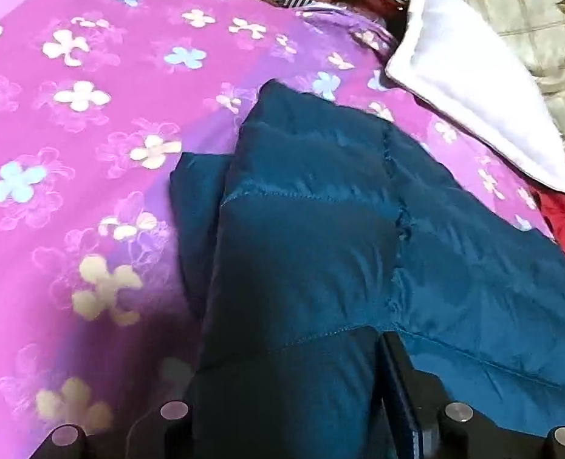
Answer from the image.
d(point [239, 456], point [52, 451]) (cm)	4.6
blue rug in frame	no
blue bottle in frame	no
